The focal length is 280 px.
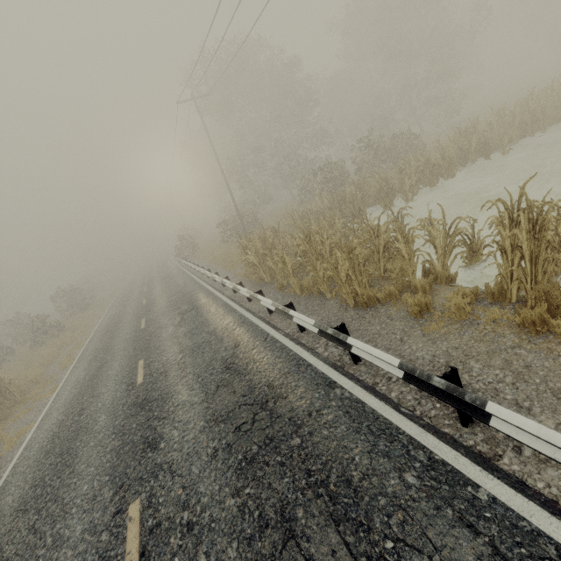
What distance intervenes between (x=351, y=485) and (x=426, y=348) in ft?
8.53

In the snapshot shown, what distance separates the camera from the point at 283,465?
377 cm

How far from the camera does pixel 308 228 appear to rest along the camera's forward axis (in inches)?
610

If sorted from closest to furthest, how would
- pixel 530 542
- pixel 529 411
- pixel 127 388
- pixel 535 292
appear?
pixel 530 542 < pixel 529 411 < pixel 535 292 < pixel 127 388

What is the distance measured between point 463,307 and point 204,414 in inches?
210

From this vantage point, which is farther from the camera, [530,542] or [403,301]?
[403,301]

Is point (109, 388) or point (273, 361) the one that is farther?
point (109, 388)

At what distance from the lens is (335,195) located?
15.6 meters

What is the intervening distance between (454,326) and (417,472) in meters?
2.78

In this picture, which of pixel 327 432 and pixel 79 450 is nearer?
pixel 327 432

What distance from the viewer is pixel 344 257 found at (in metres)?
6.82

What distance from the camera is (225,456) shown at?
170 inches

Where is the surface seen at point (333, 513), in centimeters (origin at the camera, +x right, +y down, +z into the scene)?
(57, 251, 302)

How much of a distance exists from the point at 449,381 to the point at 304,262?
297 inches

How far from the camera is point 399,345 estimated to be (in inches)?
202

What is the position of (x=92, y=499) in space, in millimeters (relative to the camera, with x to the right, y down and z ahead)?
(-3184, 3704, 4750)

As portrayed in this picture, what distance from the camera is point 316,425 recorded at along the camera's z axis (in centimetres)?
413

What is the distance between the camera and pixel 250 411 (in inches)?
196

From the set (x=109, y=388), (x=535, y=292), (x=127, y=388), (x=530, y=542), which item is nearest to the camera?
(x=530, y=542)

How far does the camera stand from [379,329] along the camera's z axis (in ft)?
19.0
